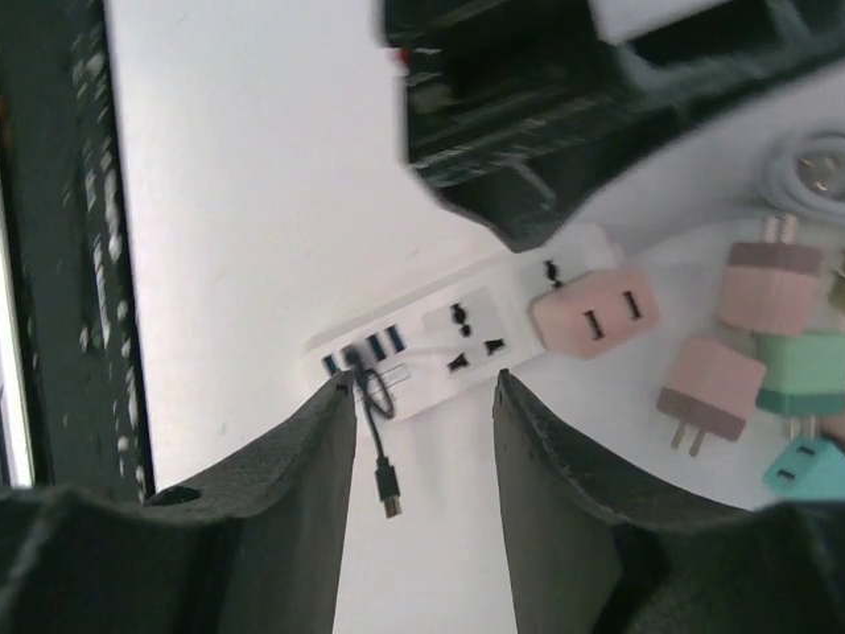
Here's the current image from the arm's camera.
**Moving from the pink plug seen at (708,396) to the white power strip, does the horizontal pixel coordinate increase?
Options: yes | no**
no

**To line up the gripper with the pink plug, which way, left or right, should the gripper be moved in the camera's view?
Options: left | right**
right

